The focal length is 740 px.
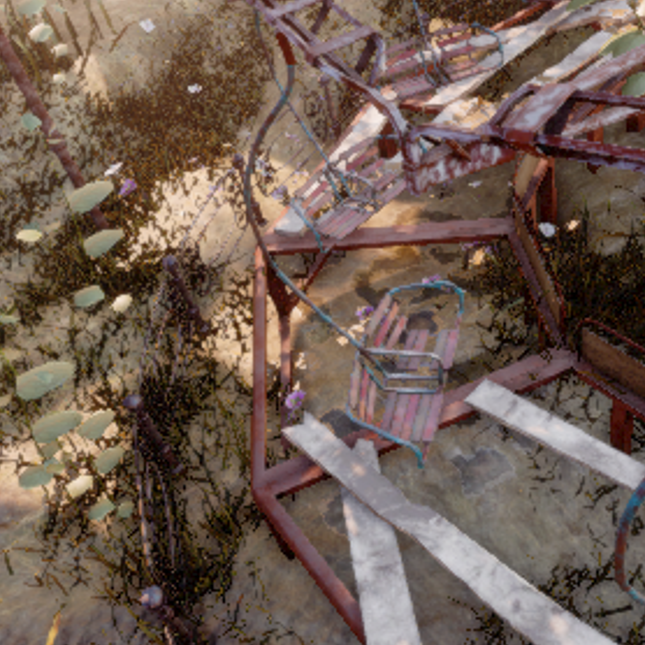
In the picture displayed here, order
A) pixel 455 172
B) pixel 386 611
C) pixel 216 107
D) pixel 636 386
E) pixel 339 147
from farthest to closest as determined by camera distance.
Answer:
pixel 216 107 > pixel 339 147 > pixel 636 386 > pixel 386 611 > pixel 455 172

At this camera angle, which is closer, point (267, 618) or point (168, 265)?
point (267, 618)

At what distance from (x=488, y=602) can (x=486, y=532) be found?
1.59 m

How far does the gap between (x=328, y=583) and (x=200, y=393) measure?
138 inches

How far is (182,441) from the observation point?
7.41 meters

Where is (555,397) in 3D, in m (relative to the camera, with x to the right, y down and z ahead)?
(1.98, 0.65, 6.26)

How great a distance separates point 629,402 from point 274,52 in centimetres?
991

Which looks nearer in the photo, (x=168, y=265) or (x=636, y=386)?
(x=636, y=386)

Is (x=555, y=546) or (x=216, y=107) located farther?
(x=216, y=107)

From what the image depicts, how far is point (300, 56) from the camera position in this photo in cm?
1220

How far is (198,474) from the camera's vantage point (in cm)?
738

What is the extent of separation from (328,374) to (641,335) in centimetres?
306

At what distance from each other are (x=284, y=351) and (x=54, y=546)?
300 cm

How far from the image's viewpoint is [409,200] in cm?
1004

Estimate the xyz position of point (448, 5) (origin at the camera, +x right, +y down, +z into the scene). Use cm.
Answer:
(187, -465, 1114)

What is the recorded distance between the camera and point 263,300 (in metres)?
7.24

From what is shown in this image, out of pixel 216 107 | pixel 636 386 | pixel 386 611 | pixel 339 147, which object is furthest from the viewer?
pixel 216 107

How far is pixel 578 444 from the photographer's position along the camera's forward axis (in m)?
5.13

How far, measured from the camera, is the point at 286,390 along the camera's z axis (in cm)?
737

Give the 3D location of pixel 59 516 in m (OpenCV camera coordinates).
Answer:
(-2.63, 1.95, 7.40)

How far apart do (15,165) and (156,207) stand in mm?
3227

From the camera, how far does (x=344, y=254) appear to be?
9405 millimetres

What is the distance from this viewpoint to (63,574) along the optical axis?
22.5ft
